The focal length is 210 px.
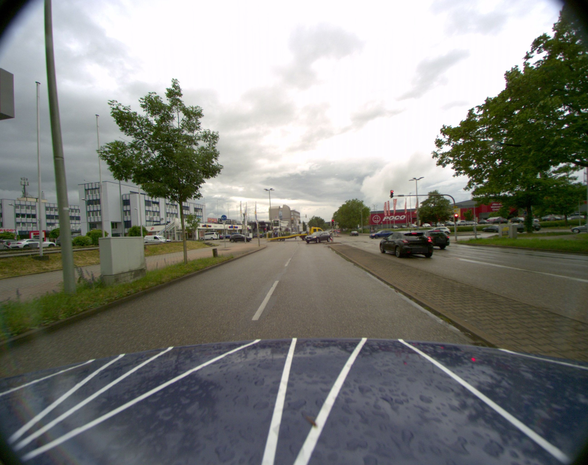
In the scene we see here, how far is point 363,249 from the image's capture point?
57.4 feet

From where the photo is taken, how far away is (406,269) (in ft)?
26.8

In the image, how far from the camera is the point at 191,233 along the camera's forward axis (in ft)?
187

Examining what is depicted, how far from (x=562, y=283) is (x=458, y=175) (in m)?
10.5

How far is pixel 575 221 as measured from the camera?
46.3m

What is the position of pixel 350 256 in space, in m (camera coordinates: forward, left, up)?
(12.75, -3.42, -1.34)

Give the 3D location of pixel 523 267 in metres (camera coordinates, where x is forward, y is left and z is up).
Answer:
(8.33, -9.19, -1.31)

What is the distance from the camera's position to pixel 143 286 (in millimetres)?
6091

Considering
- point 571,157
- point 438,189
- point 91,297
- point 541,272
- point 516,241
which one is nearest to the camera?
point 91,297

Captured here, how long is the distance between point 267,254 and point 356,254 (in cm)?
686

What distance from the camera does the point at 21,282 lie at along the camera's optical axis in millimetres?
7485

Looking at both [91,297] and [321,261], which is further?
[321,261]

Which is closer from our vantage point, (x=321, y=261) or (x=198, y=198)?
(x=198, y=198)

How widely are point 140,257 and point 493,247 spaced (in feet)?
73.4

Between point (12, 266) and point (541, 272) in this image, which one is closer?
point (541, 272)

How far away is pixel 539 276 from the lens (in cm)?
670

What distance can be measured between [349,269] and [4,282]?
1298cm

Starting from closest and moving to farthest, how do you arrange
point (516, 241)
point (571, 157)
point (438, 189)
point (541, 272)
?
point (541, 272), point (571, 157), point (516, 241), point (438, 189)

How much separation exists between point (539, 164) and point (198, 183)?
49.2ft

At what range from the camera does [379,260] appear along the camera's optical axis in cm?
1047

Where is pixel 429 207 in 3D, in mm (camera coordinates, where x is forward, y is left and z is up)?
(44440, -28844, 5770)

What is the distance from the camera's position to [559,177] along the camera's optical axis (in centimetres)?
2430

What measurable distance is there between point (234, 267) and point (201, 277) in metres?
2.15
